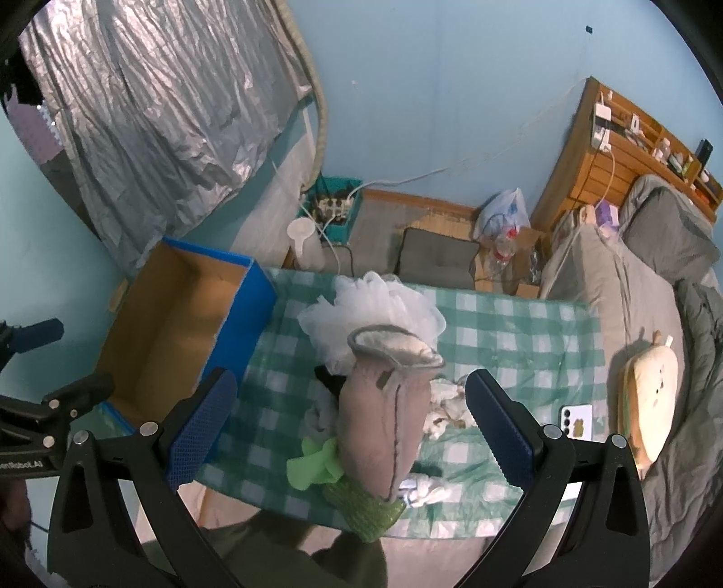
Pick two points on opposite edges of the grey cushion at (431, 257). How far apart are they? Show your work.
Real size ≈ 28.2 cm
Edges: (398, 253), (472, 264)
Apparent size = sqrt((472 - 398)^2 + (264 - 253)^2) = 75 px
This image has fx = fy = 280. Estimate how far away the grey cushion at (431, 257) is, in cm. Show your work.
Distance = focal length * real size / apparent size = 280 * 28.2 / 75 = 105.3 cm
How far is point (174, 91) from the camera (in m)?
0.380
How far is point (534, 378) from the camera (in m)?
0.344
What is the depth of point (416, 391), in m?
0.237
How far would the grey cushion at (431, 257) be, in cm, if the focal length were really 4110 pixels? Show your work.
Distance = focal length * real size / apparent size = 4110 * 28.2 / 75 = 1545.4 cm
